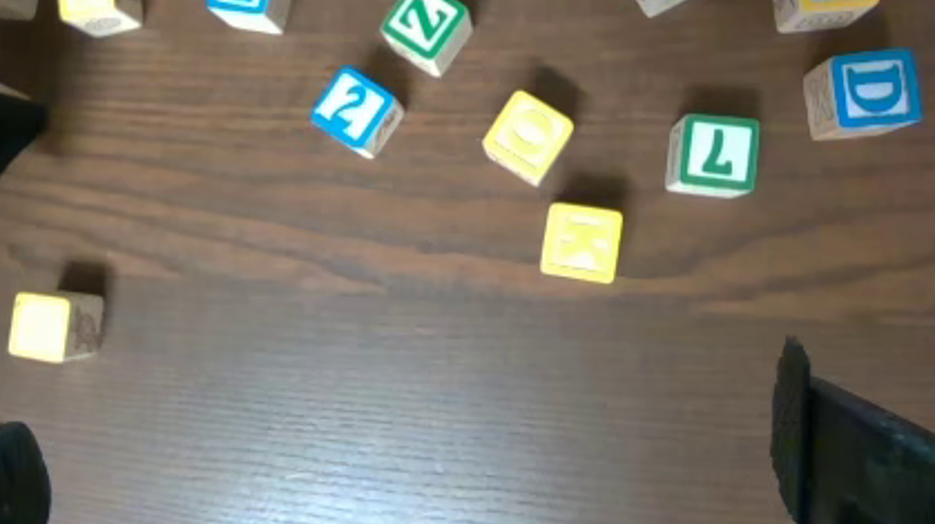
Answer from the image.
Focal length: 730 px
Say someone nudges the green-lettered cube at (712, 161) straight away from the middle of the picture. Would it slide right or left?
Right

I want to add a text label beside the green-lettered cube at (712, 161) on its side away from the gripper. Should it go to the left or right of the green-lettered cube at (712, 161)?
Right

